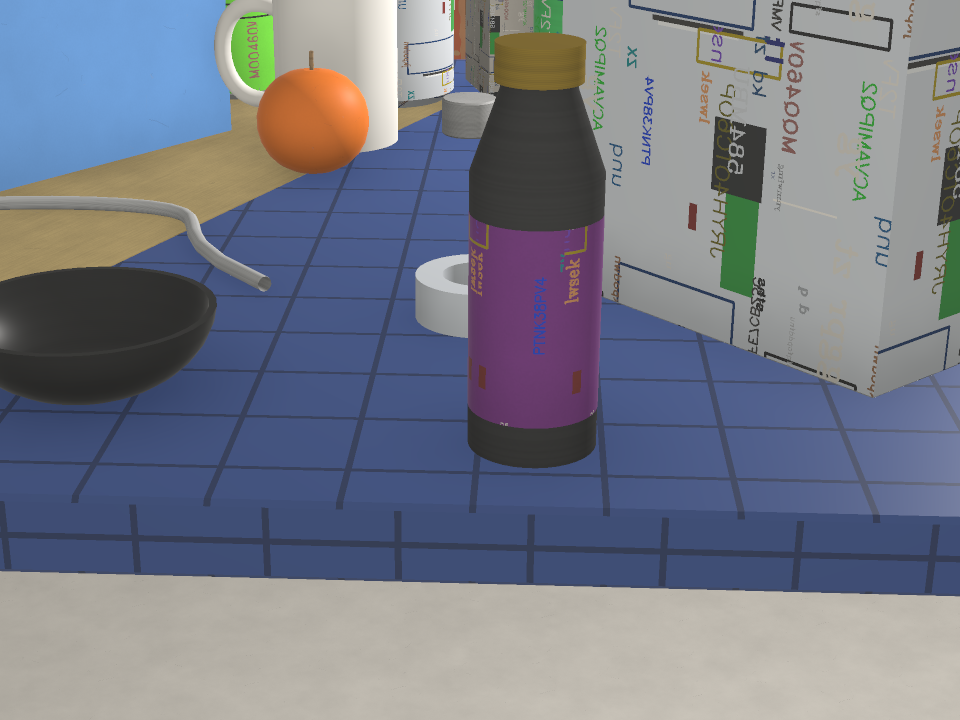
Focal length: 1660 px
Input: Measure longest side of the bottle at (535, 260). Report lengths in m. No need to be exact.
Output: 0.15 meters
Input: Determine the physical width of the bottle at (535, 260). Report lengths in m. No need to be exact.
Output: 0.04 meters
Input: Can you tell me which is farther away, the bowl at (99, 324) or the mug at (334, 46)?
Output: The mug
